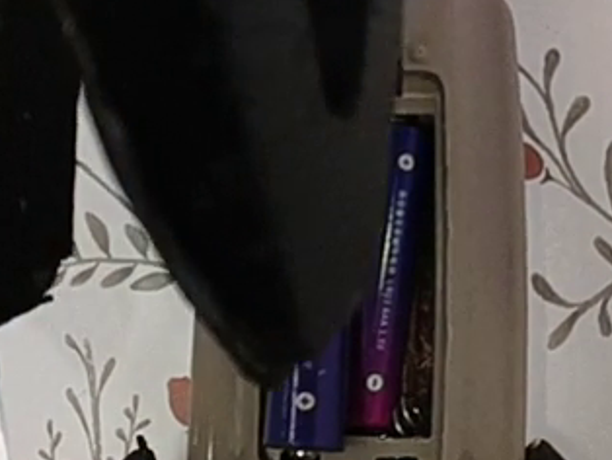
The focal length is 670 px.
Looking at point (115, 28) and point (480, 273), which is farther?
point (480, 273)

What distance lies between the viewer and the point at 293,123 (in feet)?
0.116

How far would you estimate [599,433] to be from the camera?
0.329 feet

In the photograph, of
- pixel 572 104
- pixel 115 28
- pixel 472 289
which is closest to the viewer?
pixel 115 28

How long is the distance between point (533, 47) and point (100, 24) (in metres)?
0.103

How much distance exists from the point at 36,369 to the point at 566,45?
11.4 centimetres

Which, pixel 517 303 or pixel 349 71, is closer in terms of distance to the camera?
pixel 349 71

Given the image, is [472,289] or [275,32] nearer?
[275,32]

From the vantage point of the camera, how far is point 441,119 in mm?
92

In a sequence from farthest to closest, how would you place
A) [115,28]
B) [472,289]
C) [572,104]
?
[572,104]
[472,289]
[115,28]

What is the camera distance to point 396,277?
3.48 inches

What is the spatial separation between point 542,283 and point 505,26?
0.140ft

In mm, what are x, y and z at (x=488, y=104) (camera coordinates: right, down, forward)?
(27, -18, 93)

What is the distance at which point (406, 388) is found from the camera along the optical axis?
0.087m

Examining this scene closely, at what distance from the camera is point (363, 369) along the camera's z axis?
0.283 ft

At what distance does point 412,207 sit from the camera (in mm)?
90

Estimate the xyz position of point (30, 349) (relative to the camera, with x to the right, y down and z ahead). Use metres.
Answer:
(-0.051, 0.023, 0.116)

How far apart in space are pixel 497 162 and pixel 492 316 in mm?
22

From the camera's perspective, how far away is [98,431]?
0.111 metres

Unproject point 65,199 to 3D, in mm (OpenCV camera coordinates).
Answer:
(-25, -3, 66)

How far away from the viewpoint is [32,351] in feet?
0.380

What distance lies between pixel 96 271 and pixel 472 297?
0.067 m
